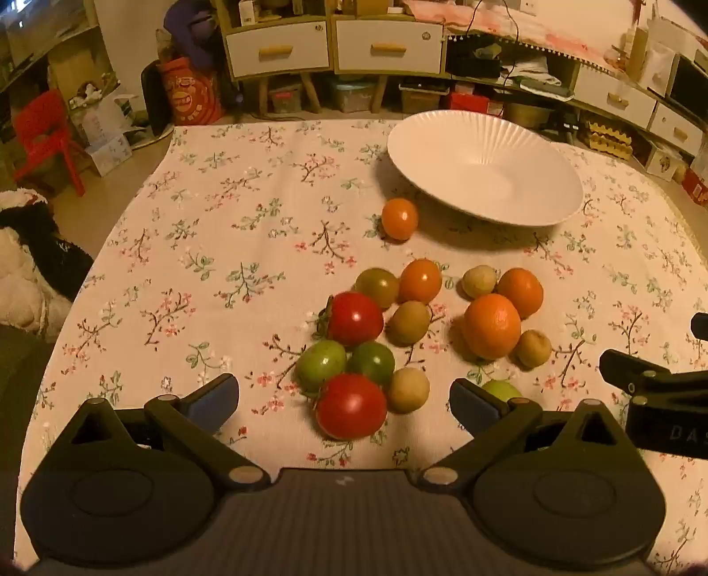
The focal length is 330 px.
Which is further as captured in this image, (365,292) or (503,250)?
(503,250)

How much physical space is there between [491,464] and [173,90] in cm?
151.3

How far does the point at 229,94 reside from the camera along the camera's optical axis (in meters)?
1.117

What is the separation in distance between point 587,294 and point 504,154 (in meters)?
0.193

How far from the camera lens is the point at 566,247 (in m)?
0.266

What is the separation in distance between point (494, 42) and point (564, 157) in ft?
2.987

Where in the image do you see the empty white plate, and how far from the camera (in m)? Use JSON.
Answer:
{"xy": [484, 166], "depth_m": 0.329}

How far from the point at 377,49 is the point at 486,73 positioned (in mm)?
397

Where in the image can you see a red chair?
(43, 134)

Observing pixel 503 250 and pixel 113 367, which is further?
pixel 503 250

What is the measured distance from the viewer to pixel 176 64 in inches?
36.11

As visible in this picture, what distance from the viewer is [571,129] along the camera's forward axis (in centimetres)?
93.2

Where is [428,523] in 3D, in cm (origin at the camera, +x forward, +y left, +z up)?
(4.6, -1.4, -3.7)

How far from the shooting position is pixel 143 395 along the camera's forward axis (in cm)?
20.6

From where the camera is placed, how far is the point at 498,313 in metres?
0.191

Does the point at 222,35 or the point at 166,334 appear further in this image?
the point at 222,35

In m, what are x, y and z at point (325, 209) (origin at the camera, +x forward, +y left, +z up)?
(0.302, 0.017, 0.088)

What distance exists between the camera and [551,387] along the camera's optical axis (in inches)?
7.64

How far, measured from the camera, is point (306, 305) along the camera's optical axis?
0.802 ft
